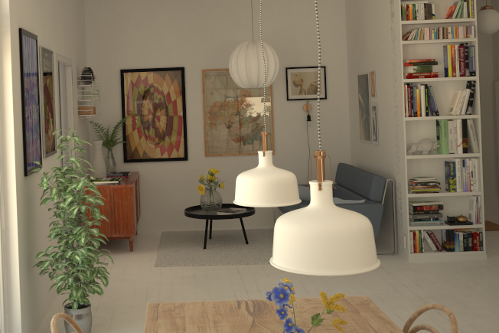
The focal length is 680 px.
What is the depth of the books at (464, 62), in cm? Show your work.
Opposite edges: (463, 44), (463, 76)
Actual size ≈ 30.4 cm
Size in the image = 76 − 44 = 32 px
Depth = focal length × actual size ÷ size in the image = 680 × 30.4 ÷ 32 = 646.0 cm
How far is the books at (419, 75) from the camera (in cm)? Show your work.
Opposite edges: (405, 76), (438, 74)
Actual size ≈ 31.6 cm
Size in the image = √((438 − 405)² + (76 − 74)²) = 33 px
Depth = focal length × actual size ÷ size in the image = 680 × 31.6 ÷ 33 = 651.2 cm
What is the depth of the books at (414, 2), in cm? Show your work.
Opposite edges: (400, 2), (428, 1)
Actual size ≈ 26.2 cm
Size in the image = √((428 − 400)² + (2 − 1)²) = 28 px
Depth = focal length × actual size ÷ size in the image = 680 × 26.2 ÷ 28 = 636.3 cm
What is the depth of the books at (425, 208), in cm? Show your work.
Opposite edges: (408, 208), (443, 208)
Actual size ≈ 32.9 cm
Size in the image = 443 − 408 = 35 px
Depth = focal length × actual size ÷ size in the image = 680 × 32.9 ÷ 35 = 639.2 cm
